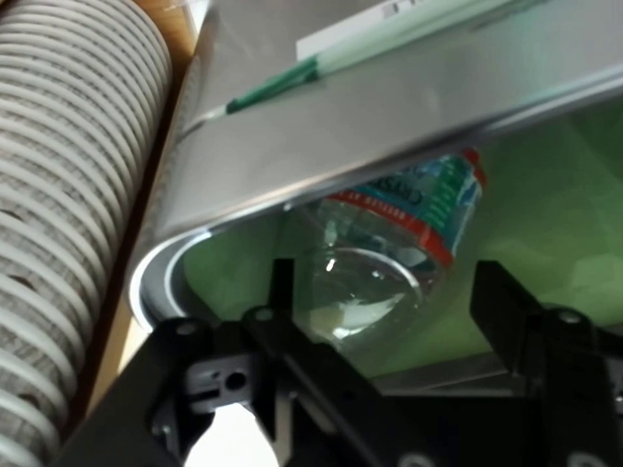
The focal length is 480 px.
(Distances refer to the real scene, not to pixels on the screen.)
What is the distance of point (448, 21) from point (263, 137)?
0.055m

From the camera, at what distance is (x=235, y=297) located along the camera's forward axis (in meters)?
0.160

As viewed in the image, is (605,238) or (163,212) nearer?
(163,212)

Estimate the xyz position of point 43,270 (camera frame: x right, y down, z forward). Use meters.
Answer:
(-0.079, 0.011, 0.137)

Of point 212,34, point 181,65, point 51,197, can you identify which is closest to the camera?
point 51,197

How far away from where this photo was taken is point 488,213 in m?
0.198

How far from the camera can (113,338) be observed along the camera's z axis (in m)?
0.148

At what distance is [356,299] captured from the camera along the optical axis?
0.564 feet

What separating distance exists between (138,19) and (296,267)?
165mm

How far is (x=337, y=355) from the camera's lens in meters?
0.099

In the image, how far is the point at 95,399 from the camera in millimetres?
134

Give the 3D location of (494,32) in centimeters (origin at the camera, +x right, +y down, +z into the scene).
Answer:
(4.2, -4.6, 11.1)

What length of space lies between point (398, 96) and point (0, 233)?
0.377 ft

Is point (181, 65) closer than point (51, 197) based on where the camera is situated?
No

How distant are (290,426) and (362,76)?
87 mm

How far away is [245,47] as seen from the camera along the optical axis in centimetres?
16.6

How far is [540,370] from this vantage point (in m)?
0.097

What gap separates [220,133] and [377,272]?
0.231 ft

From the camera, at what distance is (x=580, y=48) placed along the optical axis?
0.316 feet

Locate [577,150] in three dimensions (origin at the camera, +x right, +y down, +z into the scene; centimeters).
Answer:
(11.0, -3.5, 20.2)

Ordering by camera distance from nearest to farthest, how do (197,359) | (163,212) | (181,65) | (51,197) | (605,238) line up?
(197,359), (163,212), (51,197), (605,238), (181,65)

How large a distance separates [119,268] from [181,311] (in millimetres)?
61

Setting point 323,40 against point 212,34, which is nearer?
point 323,40
